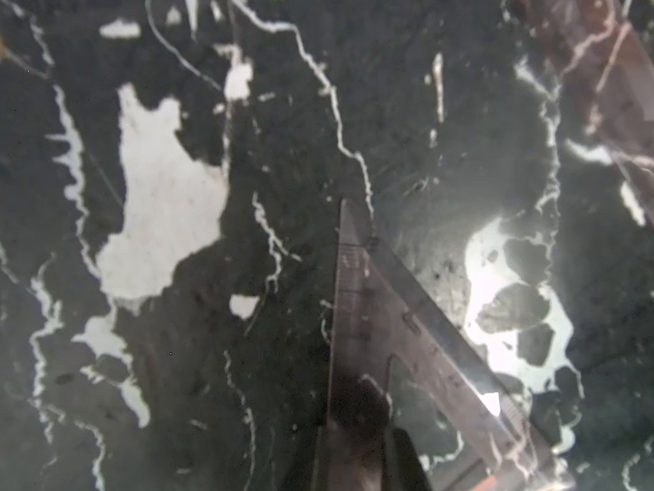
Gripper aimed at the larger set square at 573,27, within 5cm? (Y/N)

N

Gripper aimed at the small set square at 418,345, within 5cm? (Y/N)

Y

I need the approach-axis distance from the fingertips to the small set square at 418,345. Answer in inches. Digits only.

0.3

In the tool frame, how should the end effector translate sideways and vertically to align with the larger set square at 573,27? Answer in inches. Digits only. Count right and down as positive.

(1.7, -3.3)

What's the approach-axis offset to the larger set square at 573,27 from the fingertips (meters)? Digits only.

0.027

